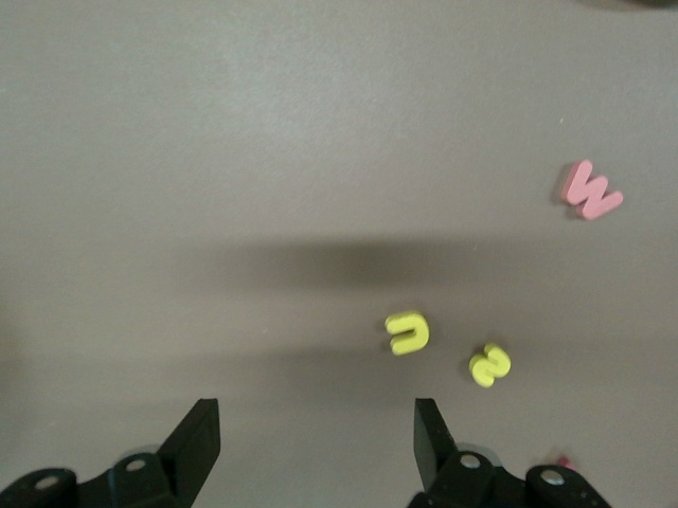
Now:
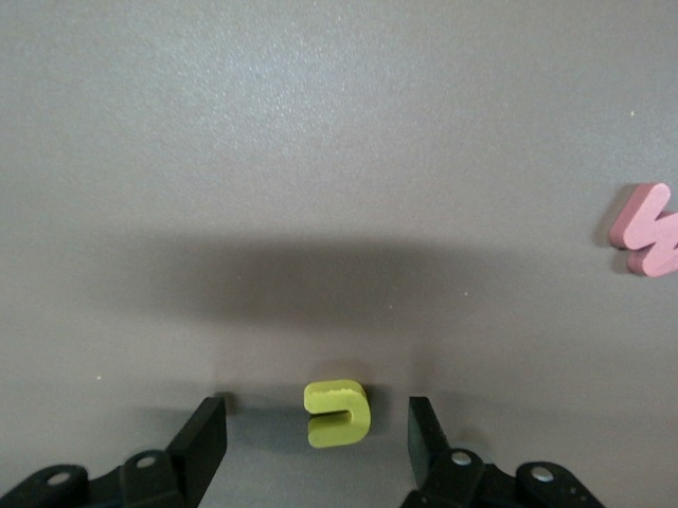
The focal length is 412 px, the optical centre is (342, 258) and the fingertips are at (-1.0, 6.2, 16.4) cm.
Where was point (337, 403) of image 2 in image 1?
[407, 325]
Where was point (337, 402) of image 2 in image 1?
[407, 325]
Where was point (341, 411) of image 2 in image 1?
[410, 330]
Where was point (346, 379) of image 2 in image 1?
[411, 310]
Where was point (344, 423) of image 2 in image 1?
[413, 337]
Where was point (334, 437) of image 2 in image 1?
[407, 346]
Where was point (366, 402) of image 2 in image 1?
[425, 323]
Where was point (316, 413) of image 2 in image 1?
[395, 333]
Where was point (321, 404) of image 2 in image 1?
[397, 327]
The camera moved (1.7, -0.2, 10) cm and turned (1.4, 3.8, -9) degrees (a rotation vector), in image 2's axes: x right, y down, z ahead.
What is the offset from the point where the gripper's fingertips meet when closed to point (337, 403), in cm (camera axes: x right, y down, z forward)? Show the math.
Match in image 1: (407, 325)
Lens distortion: small
Corrected for the turn = (407, 325) rotated by (-1.4, -3.8, 9) degrees = (368, 342)
Disparity in y = 342 − 403 = -61 px
Pixels from centre = 342 − 258 = 84 px
Depth = (focal length × move down − pixels from centre × move ahead) / disparity = (412 × (-0.2) − 84 × 10) / (-61) = (-82.4 − 840) / (-61) = -922.4 / (-61) = 15.1 cm
Right of the camera = (x − centre x) × depth / focal length = (337 − 342) × 15.1 / 412 = -0.2 cm
Down from the camera = (y − centre y) × depth / focal length = (403 − 258) × 15.1 / 412 = 5.3 cm
From the fingertips = (right, down, depth) − fingertips = (-0.2, 5.3, 15.1) − (-1.0, 6.2, 16.4) = (0.8, -0.9, -1.3) cm
Would closing now pinch that exact spot? yes
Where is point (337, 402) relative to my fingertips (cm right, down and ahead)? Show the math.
Match in image 1: (407, 325)
Lens distortion: small
Corrected for the turn = (407, 325) rotated by (-1.4, -3.8, 9) degrees = (368, 342)
Disparity in y = 342 − 402 = -60 px
Pixels from centre = 342 − 258 = 84 px
Depth = (focal length × move down − pixels from centre × move ahead) / disparity = (412 × (-0.2) − 84 × 10) / (-60) = (-82.4 − 840) / (-60) = -922.4 / (-60) = 15.4 cm
Right of the camera = (x − centre x) × depth / focal length = (337 − 342) × 15.4 / 412 = -0.2 cm
Down from the camera = (y − centre y) × depth / focal length = (402 − 258) × 15.4 / 412 = 5.4 cm
From the fingertips = (right, down, depth) − fingertips = (-0.2, 5.4, 15.4) − (-1.0, 6.2, 16.4) = (0.8, -0.8, -1.0) cm
Would closing now pinch that exact spot? yes
